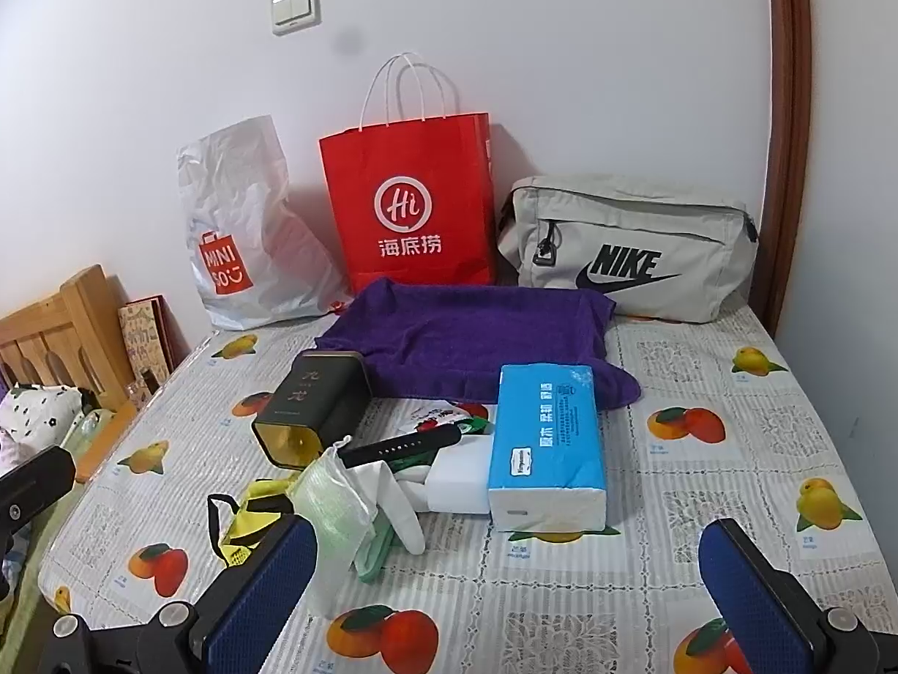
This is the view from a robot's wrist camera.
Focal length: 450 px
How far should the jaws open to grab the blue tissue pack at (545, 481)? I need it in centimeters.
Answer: I'd estimate 8.4 centimeters.
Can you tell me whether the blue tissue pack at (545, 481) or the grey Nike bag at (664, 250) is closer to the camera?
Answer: The blue tissue pack is nearer the lens.
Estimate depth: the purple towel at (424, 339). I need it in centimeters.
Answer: The purple towel at (424, 339) sits about 58.3 centimeters away.
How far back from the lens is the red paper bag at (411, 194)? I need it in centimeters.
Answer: About 58.4 centimeters from the camera.
